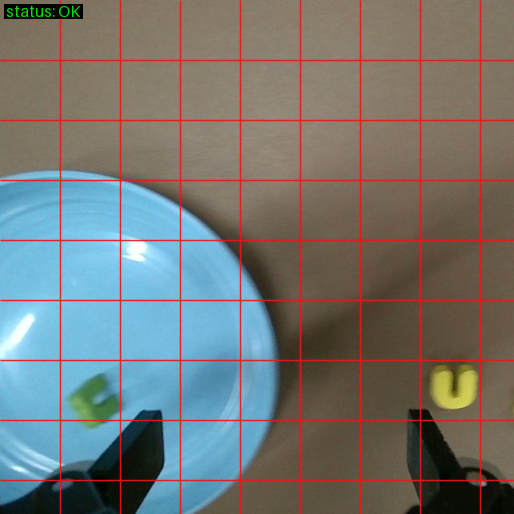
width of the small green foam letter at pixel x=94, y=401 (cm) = 2.2
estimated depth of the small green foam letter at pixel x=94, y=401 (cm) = 22.5
